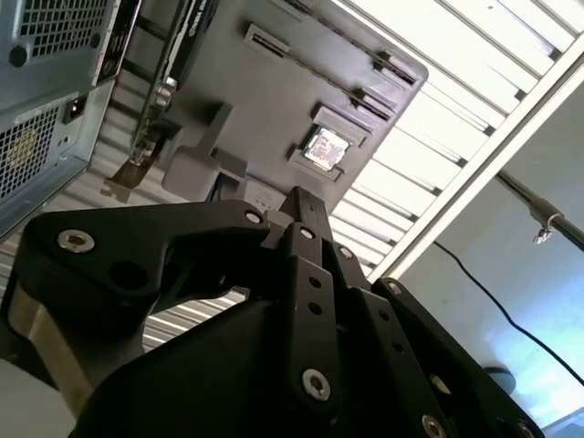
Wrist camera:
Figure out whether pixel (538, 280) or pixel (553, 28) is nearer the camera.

pixel (553, 28)

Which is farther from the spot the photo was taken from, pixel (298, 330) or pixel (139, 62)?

pixel (139, 62)

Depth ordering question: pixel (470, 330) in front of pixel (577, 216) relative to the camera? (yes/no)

no

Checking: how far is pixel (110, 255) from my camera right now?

7.1 cm

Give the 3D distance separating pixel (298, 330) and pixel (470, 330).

194.0 cm

